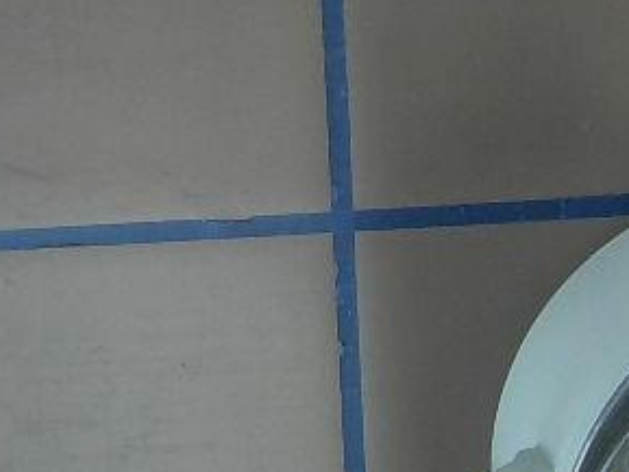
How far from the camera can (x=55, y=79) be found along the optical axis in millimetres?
454

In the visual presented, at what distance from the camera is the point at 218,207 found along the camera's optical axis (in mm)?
462

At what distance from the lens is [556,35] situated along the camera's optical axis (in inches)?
17.60

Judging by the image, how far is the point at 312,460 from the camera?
48.0cm

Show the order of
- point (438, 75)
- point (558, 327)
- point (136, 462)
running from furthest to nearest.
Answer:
point (136, 462) > point (438, 75) > point (558, 327)

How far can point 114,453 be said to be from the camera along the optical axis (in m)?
0.482

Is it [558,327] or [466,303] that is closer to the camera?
[558,327]

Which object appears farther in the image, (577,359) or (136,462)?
(136,462)

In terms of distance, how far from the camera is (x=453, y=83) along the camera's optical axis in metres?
0.451

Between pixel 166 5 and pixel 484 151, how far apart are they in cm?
15.6

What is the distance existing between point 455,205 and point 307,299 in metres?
0.080

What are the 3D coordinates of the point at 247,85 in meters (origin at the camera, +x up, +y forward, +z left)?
(0.067, 0.453, 0.030)

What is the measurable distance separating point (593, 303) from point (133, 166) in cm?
21.0

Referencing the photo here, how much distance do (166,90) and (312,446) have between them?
18.1cm

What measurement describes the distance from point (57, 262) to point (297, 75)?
0.464 ft

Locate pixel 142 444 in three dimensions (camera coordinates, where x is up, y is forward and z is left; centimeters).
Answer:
(-10.1, 48.1, 8.3)

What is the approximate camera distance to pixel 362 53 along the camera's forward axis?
450 millimetres

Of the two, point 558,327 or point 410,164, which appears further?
point 410,164

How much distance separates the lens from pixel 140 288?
1.538ft

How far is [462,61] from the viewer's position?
450mm

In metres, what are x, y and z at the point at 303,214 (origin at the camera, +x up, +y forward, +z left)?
(0.010, 0.462, 0.005)

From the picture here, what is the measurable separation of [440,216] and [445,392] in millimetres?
83

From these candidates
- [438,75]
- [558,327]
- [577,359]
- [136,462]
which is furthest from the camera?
[136,462]
